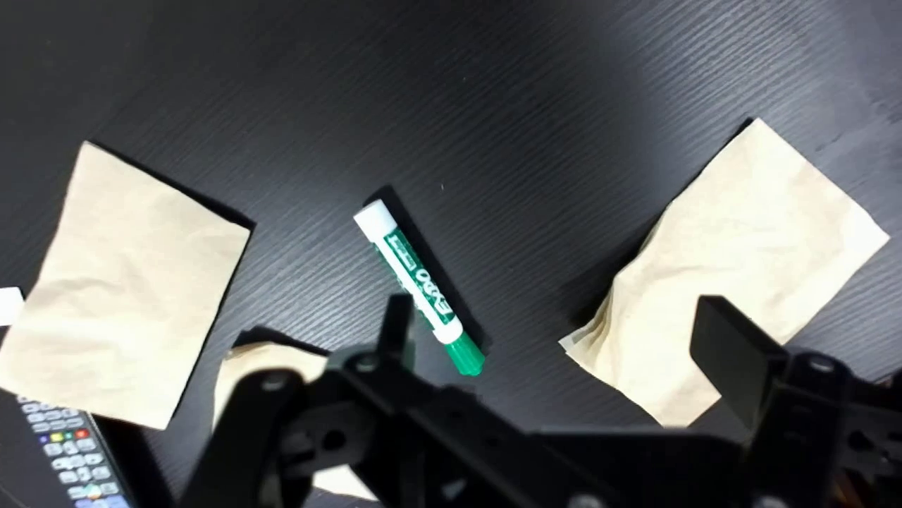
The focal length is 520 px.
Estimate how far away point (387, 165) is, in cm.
29.0
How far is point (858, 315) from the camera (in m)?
0.30
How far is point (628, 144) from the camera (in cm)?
27.6
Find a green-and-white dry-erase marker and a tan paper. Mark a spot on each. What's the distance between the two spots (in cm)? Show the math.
Green-and-white dry-erase marker: pixel (374, 219), depth ≈ 28.5 cm
Tan paper: pixel (762, 238), depth ≈ 28.6 cm
Gap across the image ≈ 21.5 cm
Depth gap = 28.6 - 28.5 = 0.1 cm
Straight-line distance = sqrt(gap across the image^2 + depth gap^2) = sqrt(21.5^2 + 0.1^2) = 21.5 cm
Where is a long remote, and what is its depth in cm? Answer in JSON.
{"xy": [64, 427], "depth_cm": 34.9}
